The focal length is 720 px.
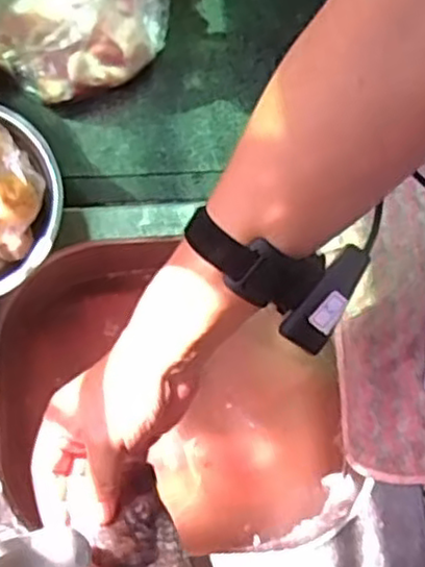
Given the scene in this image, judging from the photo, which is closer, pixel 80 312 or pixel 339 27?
pixel 339 27

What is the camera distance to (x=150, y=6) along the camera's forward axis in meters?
0.61

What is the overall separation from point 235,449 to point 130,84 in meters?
0.34

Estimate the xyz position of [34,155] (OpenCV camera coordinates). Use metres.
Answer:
(-0.144, -0.103, 0.584)

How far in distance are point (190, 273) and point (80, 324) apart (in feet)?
0.84

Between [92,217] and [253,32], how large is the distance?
0.23 m

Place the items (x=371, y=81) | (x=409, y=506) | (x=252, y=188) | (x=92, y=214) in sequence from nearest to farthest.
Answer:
(x=371, y=81), (x=252, y=188), (x=409, y=506), (x=92, y=214)

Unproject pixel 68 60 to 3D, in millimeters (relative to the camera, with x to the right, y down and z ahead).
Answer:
(-121, -183, 610)

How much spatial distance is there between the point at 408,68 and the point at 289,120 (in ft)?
0.20

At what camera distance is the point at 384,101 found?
37.1 centimetres

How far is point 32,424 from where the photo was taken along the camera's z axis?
1.920ft

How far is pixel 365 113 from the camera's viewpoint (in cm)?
37.4

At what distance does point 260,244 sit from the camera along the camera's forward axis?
0.41 m

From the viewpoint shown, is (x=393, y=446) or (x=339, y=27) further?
(x=393, y=446)

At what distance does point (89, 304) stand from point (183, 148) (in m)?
0.17

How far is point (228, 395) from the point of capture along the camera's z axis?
2.232ft

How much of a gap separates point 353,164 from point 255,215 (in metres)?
0.06

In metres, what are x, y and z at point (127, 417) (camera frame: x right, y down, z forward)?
(-0.053, 0.084, 0.440)

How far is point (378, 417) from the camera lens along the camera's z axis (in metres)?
0.58

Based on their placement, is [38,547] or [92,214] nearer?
[38,547]

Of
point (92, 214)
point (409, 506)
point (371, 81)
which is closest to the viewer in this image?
point (371, 81)

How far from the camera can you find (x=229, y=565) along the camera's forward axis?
1.739 feet

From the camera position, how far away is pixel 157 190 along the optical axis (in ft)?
2.07
